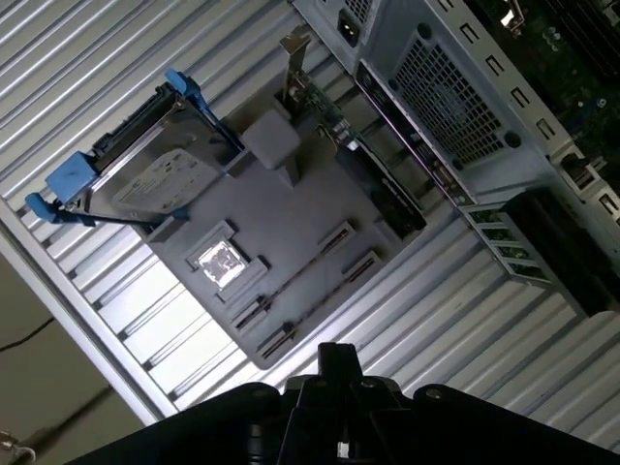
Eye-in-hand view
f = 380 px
Question: Hey, which is nearer the camera, the table located at (69, 59) or the open computer case located at (435, 87)? Return JSON.
Answer: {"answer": "open computer case"}

Question: From where this photo was taken, how far away is the grey holder located at (292, 207), in centimetres? Return JSON.
Answer: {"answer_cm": 36.8}

Question: Tell me the distance between the spot at pixel (170, 236) and the table located at (69, 59). Use centimetres. Return JSON.
Answer: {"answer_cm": 20.4}

Question: how about the spot at pixel (255, 40), is it farther than 20 centimeters from the camera
Return JSON.
Answer: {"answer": true}

Question: How far apart, point to point, are the grey holder located at (292, 207) and the ram located at (293, 274), in centimetres? Return JSON.
Answer: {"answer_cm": 6.4}

Question: How far apart, point to point, are the open computer case located at (435, 87) and the spot at pixel (96, 25), in centimetres? Return JSON.
Answer: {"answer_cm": 33.6}

